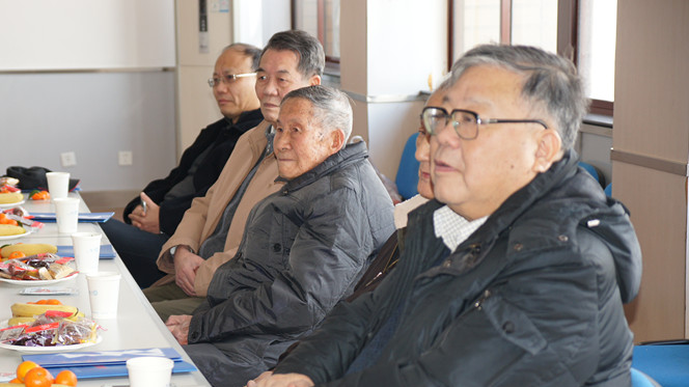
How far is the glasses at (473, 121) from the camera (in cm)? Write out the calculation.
Edges: (421, 116), (548, 128)
True size ≈ 18.7 cm
Size in pixels = sqrt((548 - 421)^2 + (128 - 116)^2) = 128 px
Focal length ≈ 1890 px
Distance = focal length * true size / size in pixels = 1890 * 18.7 / 128 = 276.1 cm
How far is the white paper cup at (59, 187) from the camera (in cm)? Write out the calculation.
Edges: (58, 171), (58, 199)
True size ≈ 8.4 cm
Size in pixels = 199 - 171 = 28 px
Distance = focal length * true size / size in pixels = 1890 * 8.4 / 28 = 567.0 cm
